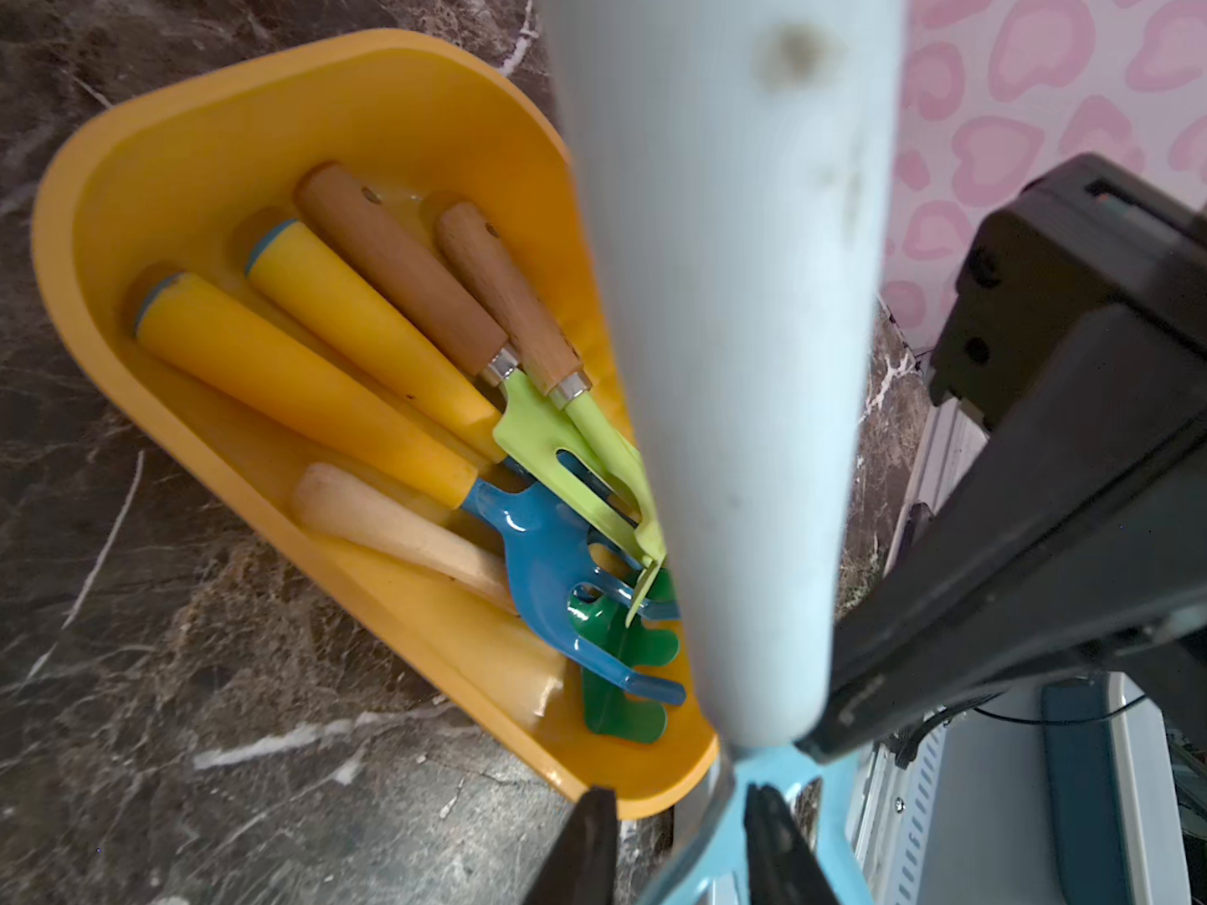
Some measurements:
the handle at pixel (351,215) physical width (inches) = 1
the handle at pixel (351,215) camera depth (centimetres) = 20
